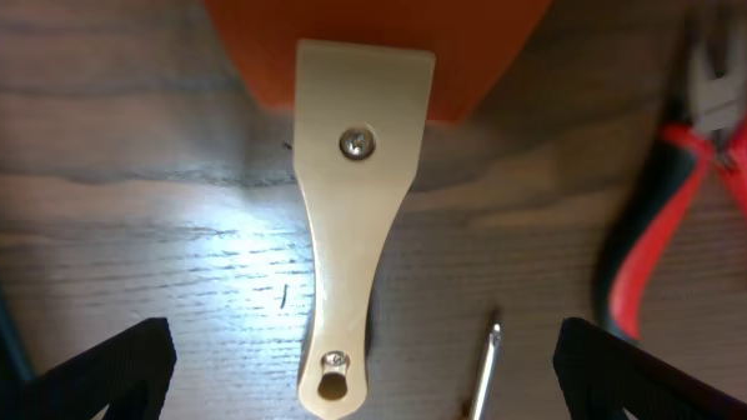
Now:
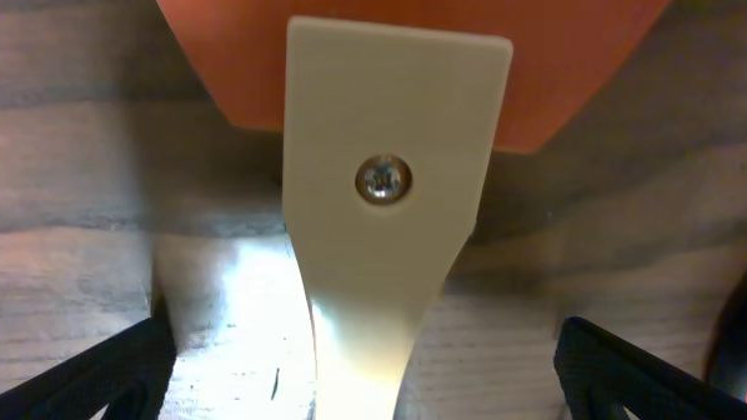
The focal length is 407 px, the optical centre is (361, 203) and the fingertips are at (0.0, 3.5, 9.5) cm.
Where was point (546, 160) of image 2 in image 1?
[468, 133]
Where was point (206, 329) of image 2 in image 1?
[234, 255]
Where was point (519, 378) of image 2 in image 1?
[459, 292]
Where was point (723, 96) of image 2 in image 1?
[589, 89]
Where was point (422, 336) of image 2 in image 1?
[388, 258]
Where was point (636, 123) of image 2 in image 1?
[529, 106]
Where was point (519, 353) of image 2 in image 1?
[458, 272]
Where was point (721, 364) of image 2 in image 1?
[600, 280]
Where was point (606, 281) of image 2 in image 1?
[518, 218]
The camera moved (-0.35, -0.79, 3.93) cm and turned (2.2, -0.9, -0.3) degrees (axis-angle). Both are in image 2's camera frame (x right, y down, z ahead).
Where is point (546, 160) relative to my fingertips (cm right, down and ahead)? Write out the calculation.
Match in image 1: (468, 133)
Lens distortion: small
Corrected for the turn = (468, 133) rotated by (-2.2, 0.9, 0.3) degrees = (475, 149)
Parallax in x = 475 - 546 = -71 px
Pixels from centre = 475 - 361 = 114 px
Depth = (focal length · move right - pixels from centre · move ahead) / parallax = (407 · (-0.35) - 114 · 3.93) / (-71) = (-142.45 - 448.02) / (-71) = -590.47 / (-71) = 8.3 cm
Right of the camera = (x - centre x) · depth / focal length = (546 - 361) · 8.3 / 407 = 3.8 cm
Down from the camera = (y - centre y) · depth / focal length = (160 - 203) · 8.3 / 407 = -0.9 cm
From the fingertips = (right, down, depth) - fingertips = (3.8, -0.9, 8.3) - (0.0, 3.5, 9.5) = (3.8, -4.4, -1.2) cm
Between the fingers? no
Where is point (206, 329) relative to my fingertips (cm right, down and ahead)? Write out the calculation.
Match in image 1: (234, 255)
Lens distortion: small
Corrected for the turn = (234, 255) rotated by (-2.2, 0.9, 0.3) degrees = (240, 270)
Parallax in y = 270 - 329 = -59 px
Pixels from centre = 270 - 203 = 67 px
Depth = (focal length · move down - pixels from centre · move ahead) / parallax = (407 · (-0.79) - 67 · 3.93) / (-59) = (-321.53 - 263.31) / (-59) = -584.84 / (-59) = 9.9 cm
Right of the camera = (x - centre x) · depth / focal length = (206 - 361) · 9.9 / 407 = -3.8 cm
Down from the camera = (y - centre y) · depth / focal length = (329 - 203) · 9.9 / 407 = 3.1 cm
From the fingertips = (right, down, depth) - fingertips = (-3.8, 3.1, 9.9) - (0.0, 3.5, 9.5) = (-3.8, -0.4, 0.4) cm
Between the fingers? maybe
